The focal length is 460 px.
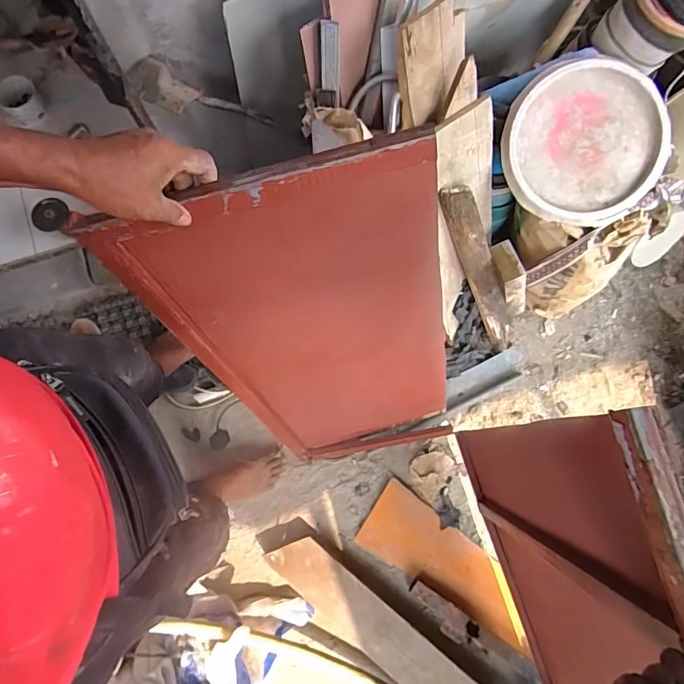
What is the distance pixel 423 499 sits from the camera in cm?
125.2

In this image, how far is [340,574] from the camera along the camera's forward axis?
1.17m

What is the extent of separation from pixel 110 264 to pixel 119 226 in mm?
67

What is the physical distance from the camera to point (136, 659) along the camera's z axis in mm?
1068

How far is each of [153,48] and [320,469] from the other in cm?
102.7

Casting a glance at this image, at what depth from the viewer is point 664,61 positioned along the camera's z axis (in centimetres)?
99.1

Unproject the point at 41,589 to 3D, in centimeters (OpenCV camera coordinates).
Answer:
(-16.4, 13.5, 25.1)

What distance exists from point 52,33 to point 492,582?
2.14m

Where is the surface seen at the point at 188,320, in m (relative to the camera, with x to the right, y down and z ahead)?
(-0.231, -0.031, 0.698)

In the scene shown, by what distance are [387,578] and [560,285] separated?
34.82 inches

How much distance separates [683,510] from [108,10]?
1.07 metres

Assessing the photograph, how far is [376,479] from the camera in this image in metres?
1.27

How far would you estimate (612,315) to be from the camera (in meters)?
1.39

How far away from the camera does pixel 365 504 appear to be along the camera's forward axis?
125.7 cm

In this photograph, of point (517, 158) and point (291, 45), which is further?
point (517, 158)

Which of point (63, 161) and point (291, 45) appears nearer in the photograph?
point (63, 161)

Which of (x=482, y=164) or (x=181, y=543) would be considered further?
(x=482, y=164)

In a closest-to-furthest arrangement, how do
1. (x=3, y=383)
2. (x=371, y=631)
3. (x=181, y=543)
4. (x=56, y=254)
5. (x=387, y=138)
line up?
(x=3, y=383) → (x=387, y=138) → (x=181, y=543) → (x=371, y=631) → (x=56, y=254)

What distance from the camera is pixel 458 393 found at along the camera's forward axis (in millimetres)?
1320

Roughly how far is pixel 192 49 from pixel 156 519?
2.801 ft

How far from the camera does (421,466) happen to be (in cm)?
126.5

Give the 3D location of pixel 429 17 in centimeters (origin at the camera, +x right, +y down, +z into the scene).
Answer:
(15.1, -55.4, 79.7)

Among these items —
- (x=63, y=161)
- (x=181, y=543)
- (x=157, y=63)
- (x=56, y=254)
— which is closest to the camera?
(x=63, y=161)
